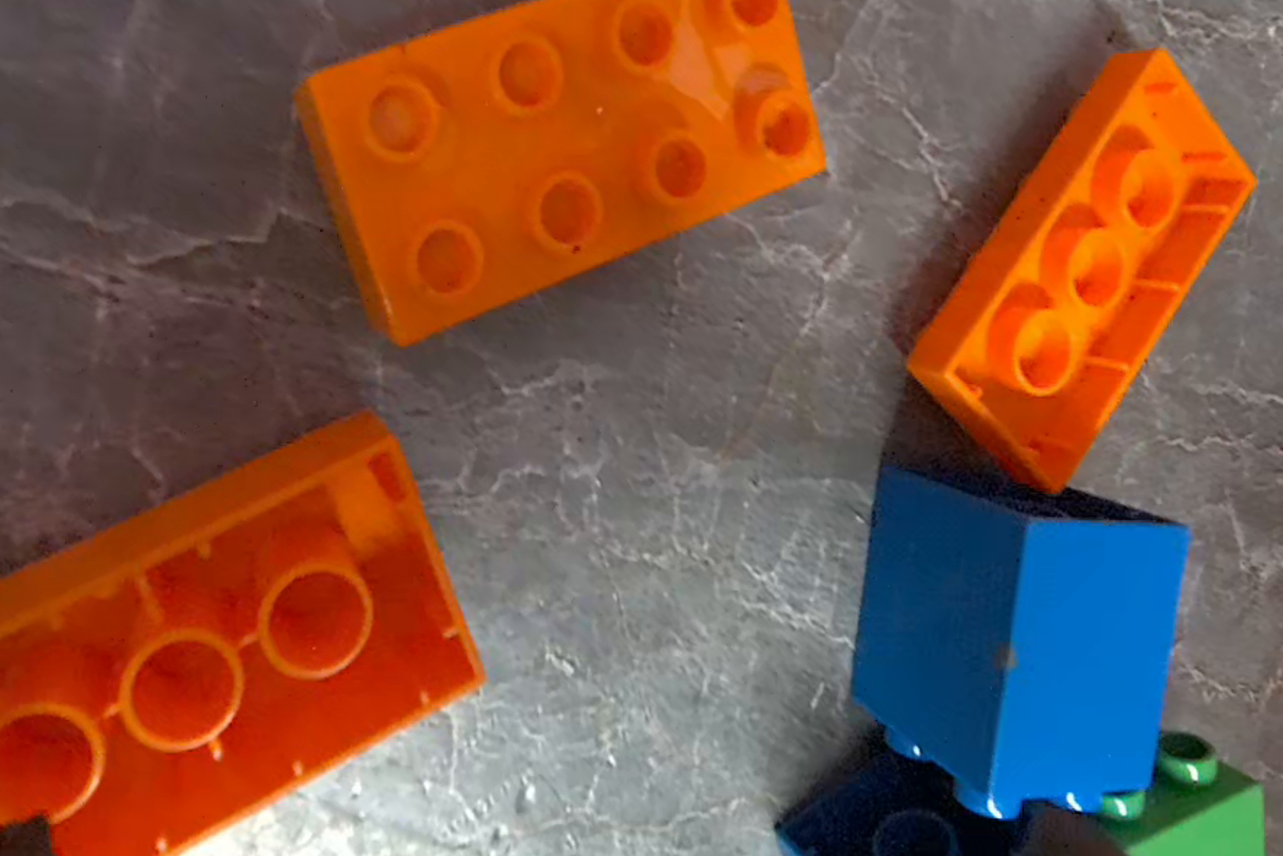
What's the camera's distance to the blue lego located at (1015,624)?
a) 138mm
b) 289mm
a)

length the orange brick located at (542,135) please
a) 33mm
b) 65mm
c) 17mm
b)

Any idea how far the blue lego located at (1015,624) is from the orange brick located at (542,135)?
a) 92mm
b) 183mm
a)

